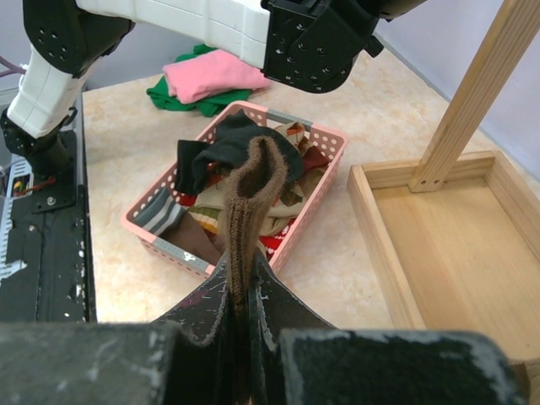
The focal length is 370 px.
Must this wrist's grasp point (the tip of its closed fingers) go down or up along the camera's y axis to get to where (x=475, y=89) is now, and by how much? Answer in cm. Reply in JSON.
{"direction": "up", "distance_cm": 15.5}

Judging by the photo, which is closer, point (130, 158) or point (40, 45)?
point (40, 45)

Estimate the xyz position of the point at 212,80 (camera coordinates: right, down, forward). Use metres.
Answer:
(-0.112, -0.234, 0.699)

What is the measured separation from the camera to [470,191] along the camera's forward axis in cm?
58.8

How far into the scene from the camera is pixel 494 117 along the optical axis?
68.3cm

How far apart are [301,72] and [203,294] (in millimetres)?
218

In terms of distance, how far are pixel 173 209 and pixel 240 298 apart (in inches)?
17.49

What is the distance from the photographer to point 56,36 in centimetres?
33.0

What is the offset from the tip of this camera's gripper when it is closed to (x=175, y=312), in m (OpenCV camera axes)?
(-0.012, 0.004, -0.066)

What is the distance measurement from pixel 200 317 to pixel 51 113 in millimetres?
497

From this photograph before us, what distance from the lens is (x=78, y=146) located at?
679 mm

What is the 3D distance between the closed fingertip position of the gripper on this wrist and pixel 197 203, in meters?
0.397

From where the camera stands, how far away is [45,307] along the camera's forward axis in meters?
0.475

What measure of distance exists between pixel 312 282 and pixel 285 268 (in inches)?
1.63

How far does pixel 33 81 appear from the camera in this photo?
1.407 feet

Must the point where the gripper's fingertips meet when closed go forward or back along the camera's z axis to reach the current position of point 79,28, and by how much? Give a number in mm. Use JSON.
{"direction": "forward", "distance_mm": 175}

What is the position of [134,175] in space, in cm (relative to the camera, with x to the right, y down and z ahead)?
(-23.8, -4.7, 63.1)

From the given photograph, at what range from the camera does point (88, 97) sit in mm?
782

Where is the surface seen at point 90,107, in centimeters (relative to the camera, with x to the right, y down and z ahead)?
(-38.1, -20.2, 75.8)

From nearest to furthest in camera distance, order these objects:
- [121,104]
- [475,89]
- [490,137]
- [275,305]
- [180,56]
[275,305]
[475,89]
[490,137]
[121,104]
[180,56]

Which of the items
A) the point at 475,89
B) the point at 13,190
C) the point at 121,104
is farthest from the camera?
the point at 121,104

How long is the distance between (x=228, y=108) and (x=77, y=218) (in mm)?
304

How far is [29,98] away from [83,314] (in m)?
0.290

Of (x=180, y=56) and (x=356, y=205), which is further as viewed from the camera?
(x=180, y=56)

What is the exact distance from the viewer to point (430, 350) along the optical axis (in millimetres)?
33

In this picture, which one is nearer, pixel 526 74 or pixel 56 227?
pixel 56 227

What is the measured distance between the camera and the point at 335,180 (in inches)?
24.26
